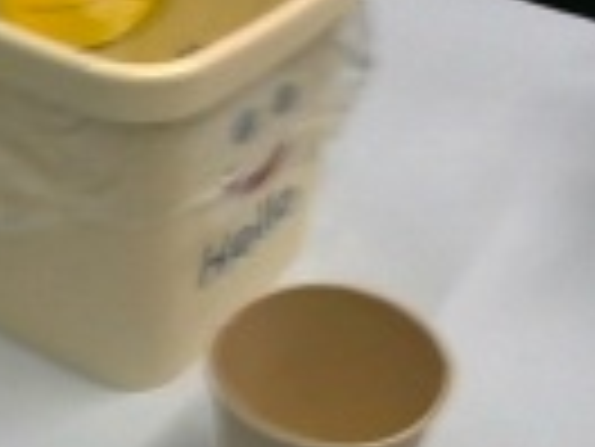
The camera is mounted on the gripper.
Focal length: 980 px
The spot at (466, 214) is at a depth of 50.8 cm.
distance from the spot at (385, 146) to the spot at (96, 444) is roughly 25.5 cm
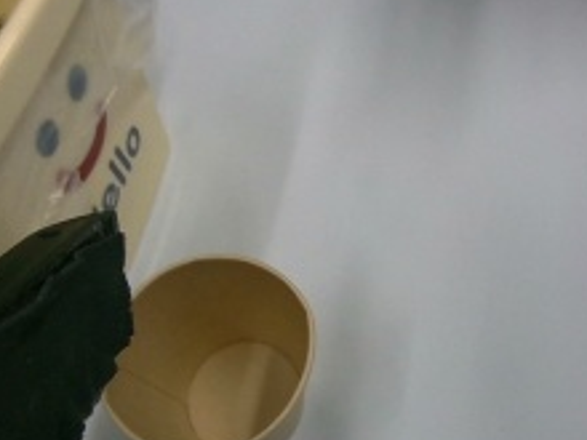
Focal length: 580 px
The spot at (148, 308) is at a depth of 22.2 cm.
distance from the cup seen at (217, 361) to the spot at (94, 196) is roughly 9.5 cm
